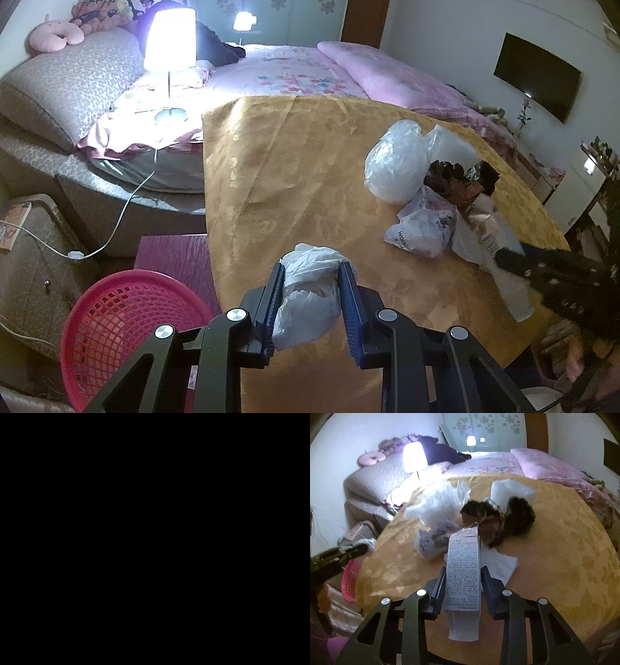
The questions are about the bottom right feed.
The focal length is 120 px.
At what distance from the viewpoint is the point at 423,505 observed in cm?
18.9

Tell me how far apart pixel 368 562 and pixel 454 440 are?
3709 mm

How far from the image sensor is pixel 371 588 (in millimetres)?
150

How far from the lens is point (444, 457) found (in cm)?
120.9

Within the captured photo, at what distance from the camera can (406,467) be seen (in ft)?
2.07

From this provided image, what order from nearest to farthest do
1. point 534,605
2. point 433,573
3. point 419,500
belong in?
point 534,605 < point 433,573 < point 419,500

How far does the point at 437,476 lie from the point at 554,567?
1.07 m

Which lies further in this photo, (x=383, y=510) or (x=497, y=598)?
(x=383, y=510)

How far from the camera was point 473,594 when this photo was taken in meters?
0.09

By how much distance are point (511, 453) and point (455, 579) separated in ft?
7.53

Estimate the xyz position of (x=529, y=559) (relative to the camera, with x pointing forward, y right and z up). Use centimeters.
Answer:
(15.7, 9.3, -2.9)

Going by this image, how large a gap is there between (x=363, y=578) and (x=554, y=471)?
1017mm

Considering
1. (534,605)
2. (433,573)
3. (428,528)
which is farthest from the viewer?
(428,528)

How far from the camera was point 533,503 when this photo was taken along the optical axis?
24.6cm

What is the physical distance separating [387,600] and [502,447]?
3718mm

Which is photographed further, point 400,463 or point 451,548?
point 400,463

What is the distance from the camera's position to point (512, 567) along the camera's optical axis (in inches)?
5.55

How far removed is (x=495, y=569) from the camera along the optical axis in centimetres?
14.5

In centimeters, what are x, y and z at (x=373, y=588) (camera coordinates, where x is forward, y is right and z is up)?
(15.2, -15.9, -8.3)

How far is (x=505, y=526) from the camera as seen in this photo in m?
0.18

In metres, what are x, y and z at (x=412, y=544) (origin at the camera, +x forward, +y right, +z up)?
(0.208, -0.097, -0.010)

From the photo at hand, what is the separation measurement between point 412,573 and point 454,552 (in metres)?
0.09

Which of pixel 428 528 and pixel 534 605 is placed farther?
pixel 428 528
